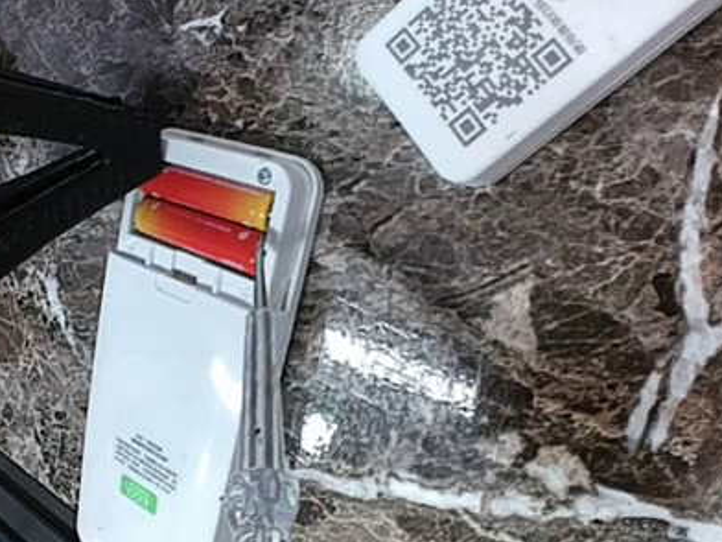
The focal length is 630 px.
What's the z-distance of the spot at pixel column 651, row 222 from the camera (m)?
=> 0.116
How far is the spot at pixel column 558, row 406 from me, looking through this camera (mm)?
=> 128
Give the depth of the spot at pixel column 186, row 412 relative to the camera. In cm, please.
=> 15.3
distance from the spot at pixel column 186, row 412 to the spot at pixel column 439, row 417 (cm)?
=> 6.4
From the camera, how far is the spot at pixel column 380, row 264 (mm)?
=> 144
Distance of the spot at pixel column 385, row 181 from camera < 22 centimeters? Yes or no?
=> Yes
